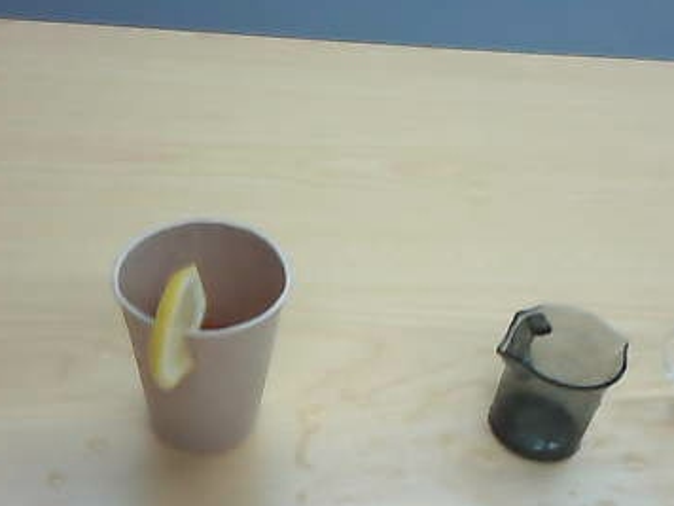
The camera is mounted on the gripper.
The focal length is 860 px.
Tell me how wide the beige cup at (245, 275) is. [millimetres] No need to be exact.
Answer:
58 millimeters
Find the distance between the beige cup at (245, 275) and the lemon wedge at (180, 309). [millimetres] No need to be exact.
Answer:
79 millimeters
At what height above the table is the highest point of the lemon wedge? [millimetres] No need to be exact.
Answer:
119 millimeters
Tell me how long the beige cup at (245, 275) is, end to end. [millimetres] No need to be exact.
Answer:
106 millimeters
